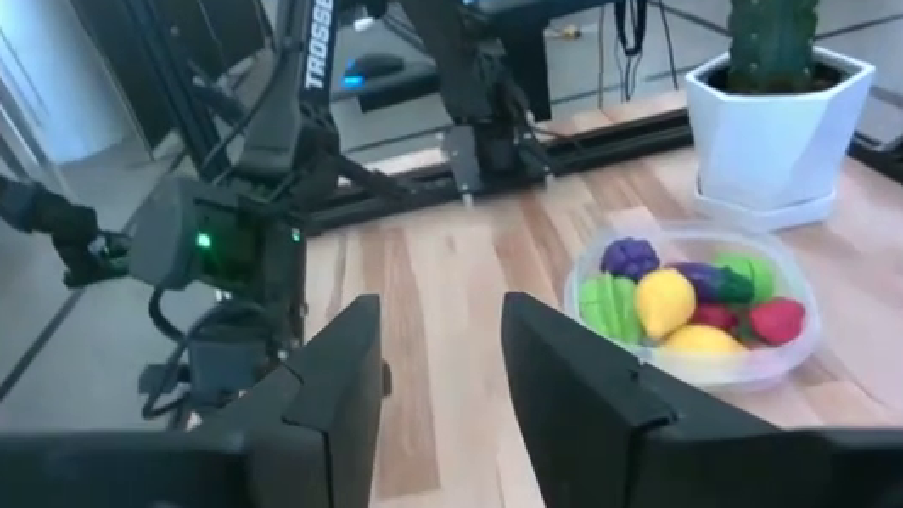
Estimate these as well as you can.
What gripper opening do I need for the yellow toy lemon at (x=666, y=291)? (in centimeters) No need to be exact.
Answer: Something like 4 centimeters.
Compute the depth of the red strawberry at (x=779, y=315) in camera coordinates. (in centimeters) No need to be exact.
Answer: Looks like 38 centimeters.
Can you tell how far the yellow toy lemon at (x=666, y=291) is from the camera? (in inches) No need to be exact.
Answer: Looks like 16 inches.
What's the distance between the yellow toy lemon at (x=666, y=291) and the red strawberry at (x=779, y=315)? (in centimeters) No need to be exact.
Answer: Close to 7 centimeters.
